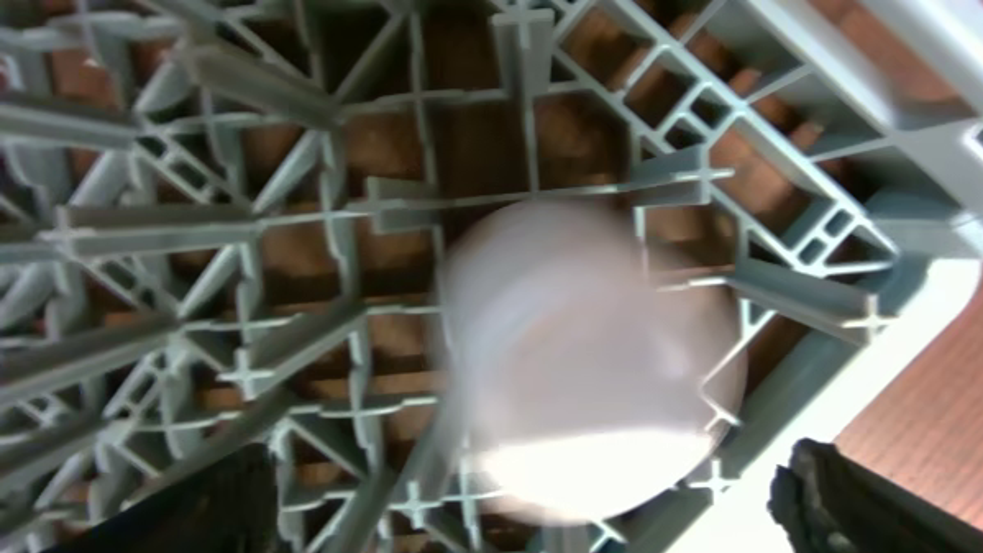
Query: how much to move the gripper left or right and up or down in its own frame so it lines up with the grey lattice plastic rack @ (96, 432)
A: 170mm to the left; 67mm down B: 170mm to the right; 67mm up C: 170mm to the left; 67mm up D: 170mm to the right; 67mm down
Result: A
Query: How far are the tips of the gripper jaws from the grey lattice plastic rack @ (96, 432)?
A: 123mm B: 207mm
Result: B
